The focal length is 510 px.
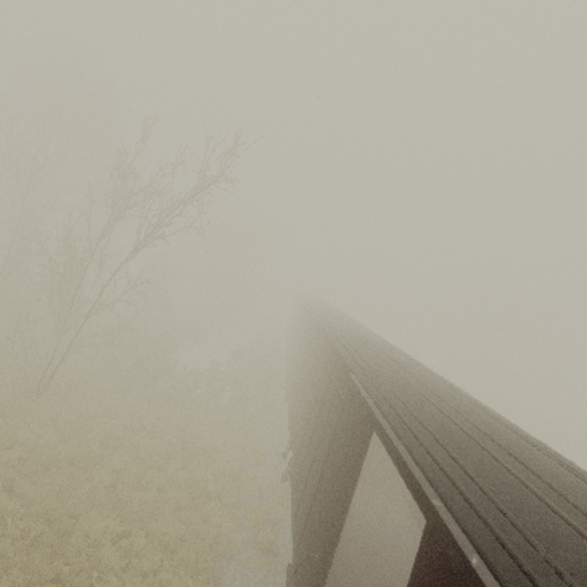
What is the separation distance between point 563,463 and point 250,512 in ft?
32.6

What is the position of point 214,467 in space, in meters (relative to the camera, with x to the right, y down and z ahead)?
(-2.38, 5.13, 16.75)

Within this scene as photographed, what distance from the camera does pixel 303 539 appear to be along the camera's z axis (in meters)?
10.0

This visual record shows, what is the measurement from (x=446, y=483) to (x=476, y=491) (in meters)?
0.27

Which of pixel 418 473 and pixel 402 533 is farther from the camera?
pixel 402 533

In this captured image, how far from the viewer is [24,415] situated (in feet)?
53.3

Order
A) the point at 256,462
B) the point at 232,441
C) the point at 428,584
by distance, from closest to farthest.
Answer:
the point at 428,584, the point at 256,462, the point at 232,441

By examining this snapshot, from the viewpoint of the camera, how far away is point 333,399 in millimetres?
11541

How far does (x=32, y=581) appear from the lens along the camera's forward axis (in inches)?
390

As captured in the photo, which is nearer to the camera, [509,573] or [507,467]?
[509,573]

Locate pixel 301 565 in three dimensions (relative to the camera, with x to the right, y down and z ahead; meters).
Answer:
(0.14, 4.19, 8.90)

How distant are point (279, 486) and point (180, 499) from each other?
3656mm

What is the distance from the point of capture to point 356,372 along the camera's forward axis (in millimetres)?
10201

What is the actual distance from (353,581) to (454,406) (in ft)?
13.4

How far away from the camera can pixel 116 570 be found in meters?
11.1

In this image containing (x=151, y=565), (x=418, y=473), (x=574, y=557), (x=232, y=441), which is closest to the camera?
(x=574, y=557)

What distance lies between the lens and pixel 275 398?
92.0 ft

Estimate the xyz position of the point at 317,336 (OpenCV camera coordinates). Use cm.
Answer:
(90, 142, 1906)

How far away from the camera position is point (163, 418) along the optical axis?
19.7m

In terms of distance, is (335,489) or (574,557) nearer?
(574,557)
